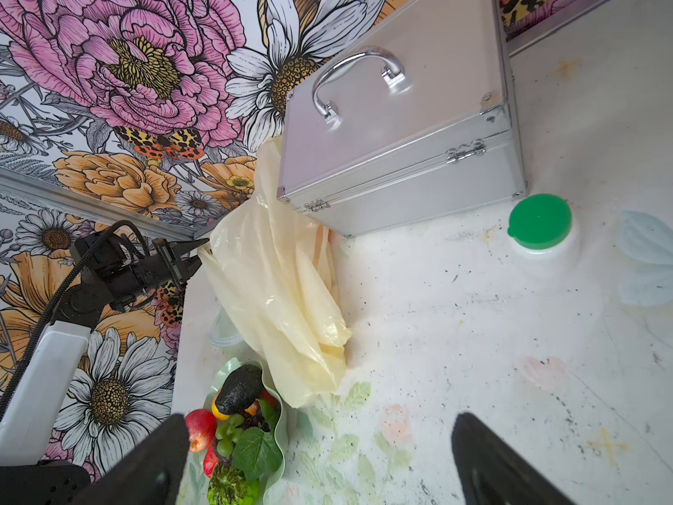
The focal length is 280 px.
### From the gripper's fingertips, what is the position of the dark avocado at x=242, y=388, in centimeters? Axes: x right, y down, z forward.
(-12.0, 12.5, 34.7)

